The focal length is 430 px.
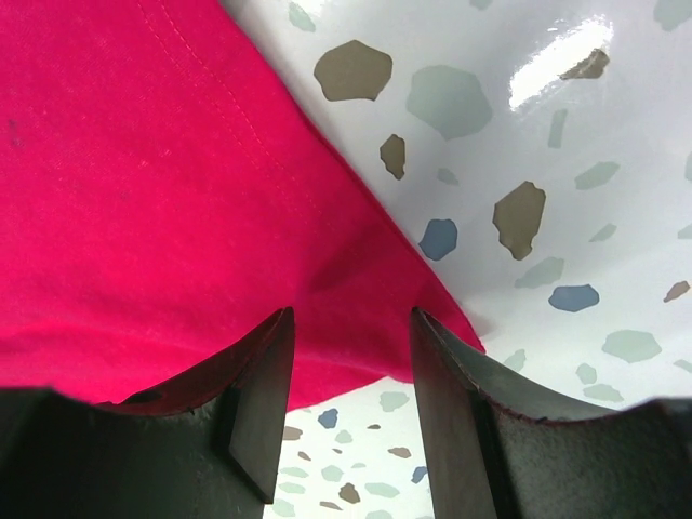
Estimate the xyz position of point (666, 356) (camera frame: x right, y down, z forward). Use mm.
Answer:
(113, 33, 152)

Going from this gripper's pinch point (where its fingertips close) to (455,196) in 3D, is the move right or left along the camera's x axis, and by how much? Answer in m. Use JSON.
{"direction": "right", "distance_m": 0.032}

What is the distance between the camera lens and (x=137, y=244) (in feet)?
0.521

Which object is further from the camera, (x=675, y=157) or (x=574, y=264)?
(x=574, y=264)

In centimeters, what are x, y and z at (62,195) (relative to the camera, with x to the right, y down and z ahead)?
(-10.5, -2.5, 15.1)

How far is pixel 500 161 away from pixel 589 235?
0.038 metres

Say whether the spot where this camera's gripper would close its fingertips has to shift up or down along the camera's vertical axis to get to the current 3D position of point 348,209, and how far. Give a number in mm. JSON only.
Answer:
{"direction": "up", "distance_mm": 36}

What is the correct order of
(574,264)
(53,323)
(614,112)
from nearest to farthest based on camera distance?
(614,112) → (574,264) → (53,323)

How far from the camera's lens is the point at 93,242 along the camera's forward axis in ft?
0.529

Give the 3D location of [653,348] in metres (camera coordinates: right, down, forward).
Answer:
(0.107, 0.030, 0.151)

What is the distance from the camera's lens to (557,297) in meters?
0.145

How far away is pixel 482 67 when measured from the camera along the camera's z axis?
110 mm

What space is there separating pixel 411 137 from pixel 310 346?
88 mm

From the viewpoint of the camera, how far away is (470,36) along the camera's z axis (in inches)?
4.19

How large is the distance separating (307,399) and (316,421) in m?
0.022

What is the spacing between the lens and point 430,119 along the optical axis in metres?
0.119

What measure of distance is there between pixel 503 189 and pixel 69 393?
0.221 m

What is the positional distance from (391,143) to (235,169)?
1.99 inches

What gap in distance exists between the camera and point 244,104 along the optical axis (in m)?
0.124

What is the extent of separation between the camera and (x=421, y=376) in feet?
0.410

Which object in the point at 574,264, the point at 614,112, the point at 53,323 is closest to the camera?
the point at 614,112

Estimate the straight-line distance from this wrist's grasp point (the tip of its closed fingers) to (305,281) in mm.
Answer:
21

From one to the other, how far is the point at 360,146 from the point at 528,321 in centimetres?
8.6

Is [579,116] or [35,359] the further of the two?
[35,359]

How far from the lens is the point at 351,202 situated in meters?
0.136

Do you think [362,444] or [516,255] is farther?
[362,444]

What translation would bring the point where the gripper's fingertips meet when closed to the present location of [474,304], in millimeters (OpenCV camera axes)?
(44, -4, 3)
